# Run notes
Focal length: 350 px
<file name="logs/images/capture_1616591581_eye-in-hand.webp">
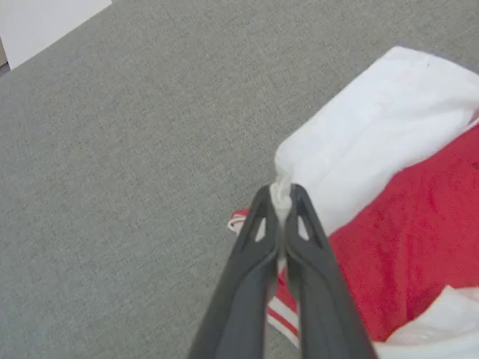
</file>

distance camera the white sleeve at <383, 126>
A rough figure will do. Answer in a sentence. Along the camera's viewing axis, the white sleeve at <383, 126> is 13 cm out.
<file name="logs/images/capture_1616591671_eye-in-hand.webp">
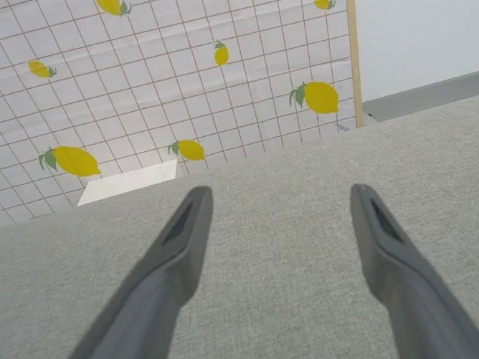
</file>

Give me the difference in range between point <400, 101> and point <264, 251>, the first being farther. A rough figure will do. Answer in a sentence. Subtracting the depth of point <264, 251> from that of point <400, 101> gives 86 cm.
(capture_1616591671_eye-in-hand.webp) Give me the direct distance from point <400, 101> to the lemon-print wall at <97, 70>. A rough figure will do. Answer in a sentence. The distance from point <400, 101> to the lemon-print wall at <97, 70> is 88 cm.
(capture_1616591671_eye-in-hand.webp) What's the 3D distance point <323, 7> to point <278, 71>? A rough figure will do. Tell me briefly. Going straight from point <323, 7> to point <278, 71> covers 16 cm.
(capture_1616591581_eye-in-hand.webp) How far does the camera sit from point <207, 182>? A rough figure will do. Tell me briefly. The photo places point <207, 182> at a depth of 25 cm.
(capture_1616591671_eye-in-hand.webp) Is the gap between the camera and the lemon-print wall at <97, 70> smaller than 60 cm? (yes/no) no
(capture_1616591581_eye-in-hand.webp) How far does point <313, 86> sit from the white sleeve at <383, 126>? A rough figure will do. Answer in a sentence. The direct distance between the white sleeve at <383, 126> and point <313, 86> works out to 12 cm.
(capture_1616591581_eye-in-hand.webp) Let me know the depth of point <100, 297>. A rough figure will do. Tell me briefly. The photo places point <100, 297> at a depth of 25 cm.
